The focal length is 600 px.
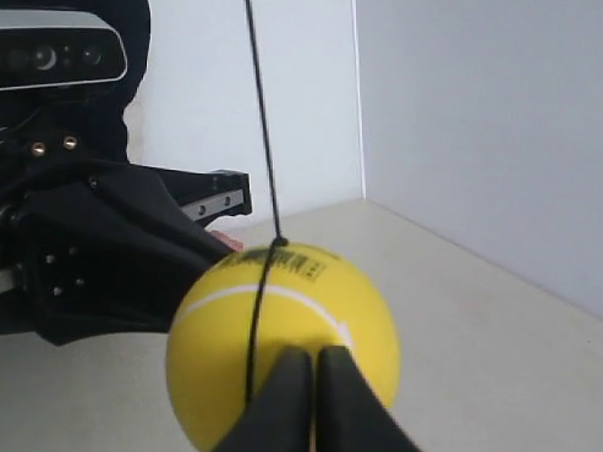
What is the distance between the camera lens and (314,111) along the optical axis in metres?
0.895

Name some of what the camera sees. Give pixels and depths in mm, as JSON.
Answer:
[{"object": "ball", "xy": [286, 325], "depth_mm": 114}]

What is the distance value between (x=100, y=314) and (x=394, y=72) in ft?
2.182

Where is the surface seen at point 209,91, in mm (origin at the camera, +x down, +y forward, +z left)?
(-182, 820, 123)

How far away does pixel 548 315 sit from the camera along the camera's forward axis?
597 millimetres

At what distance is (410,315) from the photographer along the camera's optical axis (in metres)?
0.626

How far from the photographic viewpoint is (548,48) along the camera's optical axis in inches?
21.89

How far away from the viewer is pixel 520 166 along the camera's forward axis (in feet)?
2.067

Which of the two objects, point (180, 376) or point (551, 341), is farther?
point (551, 341)

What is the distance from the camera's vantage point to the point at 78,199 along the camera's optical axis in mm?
218

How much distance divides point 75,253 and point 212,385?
4.50 inches

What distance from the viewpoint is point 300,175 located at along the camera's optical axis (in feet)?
3.025

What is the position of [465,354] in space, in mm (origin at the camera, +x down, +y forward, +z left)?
(118, 548, -150)

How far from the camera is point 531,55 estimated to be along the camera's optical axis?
0.577 m

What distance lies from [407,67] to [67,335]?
645 millimetres

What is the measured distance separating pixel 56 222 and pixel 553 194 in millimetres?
513

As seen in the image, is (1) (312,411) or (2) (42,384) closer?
(1) (312,411)

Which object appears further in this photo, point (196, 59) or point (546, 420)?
point (196, 59)
